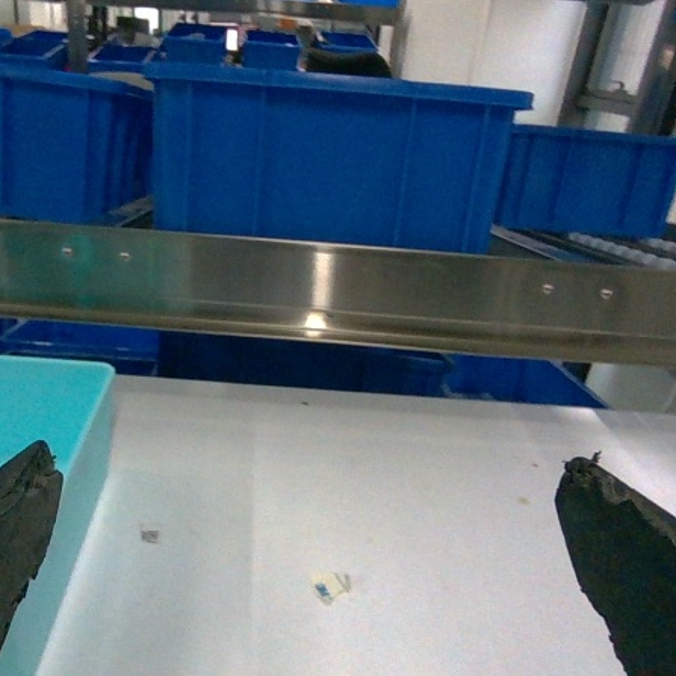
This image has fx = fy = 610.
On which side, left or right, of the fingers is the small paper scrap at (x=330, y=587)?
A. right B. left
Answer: A. right
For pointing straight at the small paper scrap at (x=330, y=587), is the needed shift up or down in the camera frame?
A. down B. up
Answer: A. down
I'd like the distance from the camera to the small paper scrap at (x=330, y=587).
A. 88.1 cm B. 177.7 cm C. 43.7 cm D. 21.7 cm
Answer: C. 43.7 cm
